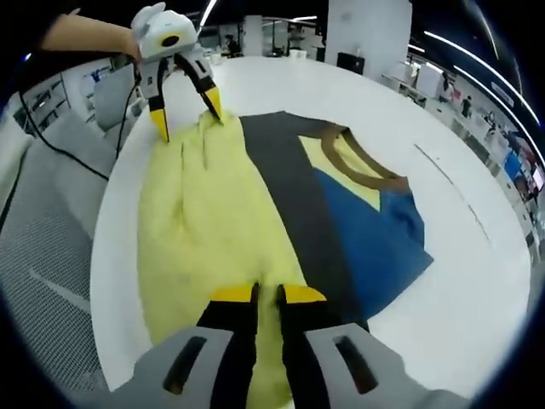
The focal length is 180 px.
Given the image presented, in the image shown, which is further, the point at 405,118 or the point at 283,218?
the point at 405,118

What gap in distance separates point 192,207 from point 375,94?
2.378ft

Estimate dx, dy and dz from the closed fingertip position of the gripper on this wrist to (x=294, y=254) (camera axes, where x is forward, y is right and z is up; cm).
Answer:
(0.2, 0.7, 1.9)

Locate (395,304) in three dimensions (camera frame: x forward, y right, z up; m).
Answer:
(0.107, 0.107, -0.085)

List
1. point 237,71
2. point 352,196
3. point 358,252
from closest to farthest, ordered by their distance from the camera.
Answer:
1. point 358,252
2. point 352,196
3. point 237,71

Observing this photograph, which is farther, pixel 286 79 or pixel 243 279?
pixel 286 79

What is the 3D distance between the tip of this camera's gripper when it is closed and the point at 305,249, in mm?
27

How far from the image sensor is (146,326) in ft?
0.306

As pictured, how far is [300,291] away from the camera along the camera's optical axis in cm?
9.6

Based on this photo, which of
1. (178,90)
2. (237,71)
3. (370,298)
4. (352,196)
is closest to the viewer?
(370,298)

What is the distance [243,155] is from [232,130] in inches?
2.11

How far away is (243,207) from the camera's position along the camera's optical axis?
0.508 ft

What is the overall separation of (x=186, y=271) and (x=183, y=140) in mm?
180

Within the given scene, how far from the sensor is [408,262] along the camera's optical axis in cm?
11.7

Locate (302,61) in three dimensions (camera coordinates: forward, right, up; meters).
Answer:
(0.971, 0.238, 1.017)

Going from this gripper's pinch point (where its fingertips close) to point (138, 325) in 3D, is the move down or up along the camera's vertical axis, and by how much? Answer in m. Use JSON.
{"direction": "down", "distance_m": 0.044}

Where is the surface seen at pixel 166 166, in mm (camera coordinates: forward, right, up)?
(189, -124, 46)

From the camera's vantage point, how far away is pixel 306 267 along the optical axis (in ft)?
0.403

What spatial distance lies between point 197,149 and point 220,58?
1.251 meters

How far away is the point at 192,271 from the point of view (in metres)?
0.121

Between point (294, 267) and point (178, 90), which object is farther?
point (178, 90)

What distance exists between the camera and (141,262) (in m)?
0.124

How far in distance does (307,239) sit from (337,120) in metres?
0.268

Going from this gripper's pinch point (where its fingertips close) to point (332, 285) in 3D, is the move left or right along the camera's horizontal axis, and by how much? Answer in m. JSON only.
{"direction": "right", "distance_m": 0.033}

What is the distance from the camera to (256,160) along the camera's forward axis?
202 millimetres

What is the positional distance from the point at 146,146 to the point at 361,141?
1.208ft

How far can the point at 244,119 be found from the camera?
266 millimetres
